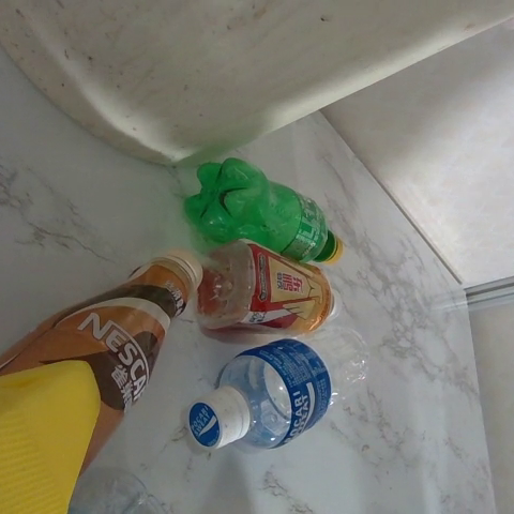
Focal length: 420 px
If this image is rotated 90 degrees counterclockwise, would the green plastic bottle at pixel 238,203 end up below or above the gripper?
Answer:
below
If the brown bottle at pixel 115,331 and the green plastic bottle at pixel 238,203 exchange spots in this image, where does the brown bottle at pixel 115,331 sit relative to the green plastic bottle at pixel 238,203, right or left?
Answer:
right
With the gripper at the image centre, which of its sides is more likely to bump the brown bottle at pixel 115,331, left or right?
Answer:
left
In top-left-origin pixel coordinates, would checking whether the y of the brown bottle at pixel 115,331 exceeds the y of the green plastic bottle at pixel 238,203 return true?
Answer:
yes
